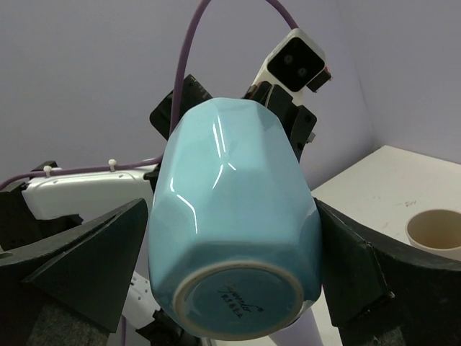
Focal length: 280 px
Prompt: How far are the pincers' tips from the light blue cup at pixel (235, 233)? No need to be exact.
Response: 6 centimeters

